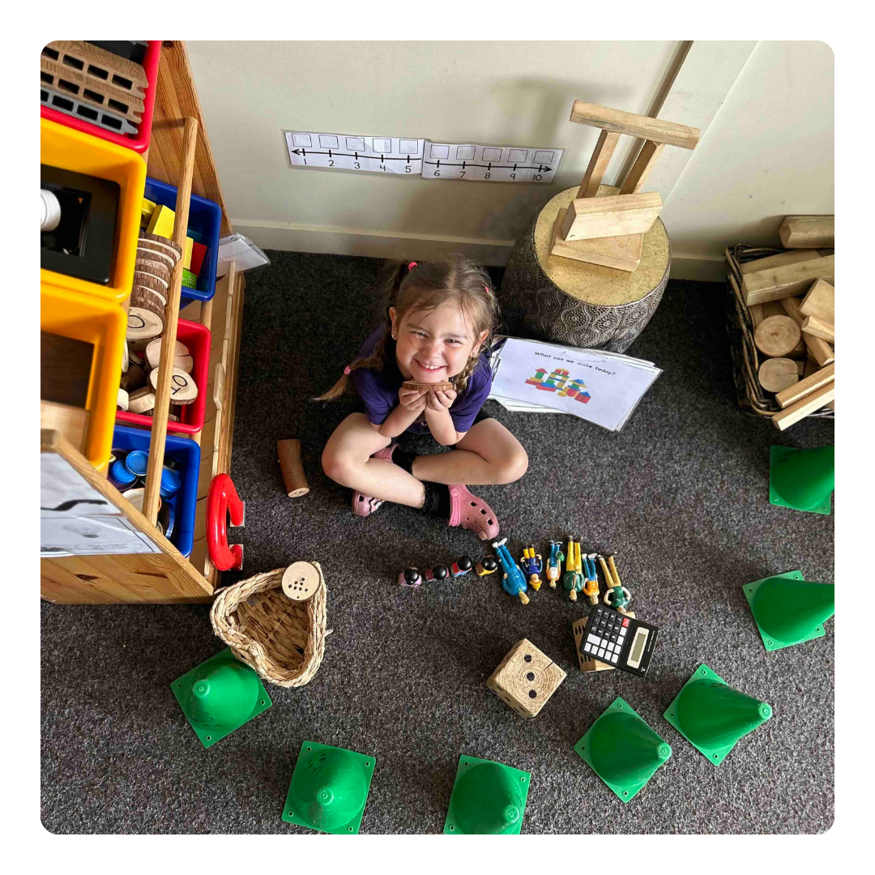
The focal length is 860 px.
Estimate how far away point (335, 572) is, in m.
1.933
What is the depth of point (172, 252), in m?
1.561
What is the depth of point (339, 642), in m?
1.885
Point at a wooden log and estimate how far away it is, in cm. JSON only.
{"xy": [635, 125], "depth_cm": 165.9}
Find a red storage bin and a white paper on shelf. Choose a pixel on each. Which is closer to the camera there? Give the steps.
Red storage bin: at (147, 108), depth ≈ 142.9 cm
White paper on shelf: at (569, 380), depth ≈ 194.3 cm
Depths: 142.9 < 194.3
Closer: red storage bin
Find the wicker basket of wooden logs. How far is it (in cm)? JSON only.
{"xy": [774, 335], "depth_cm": 200.8}
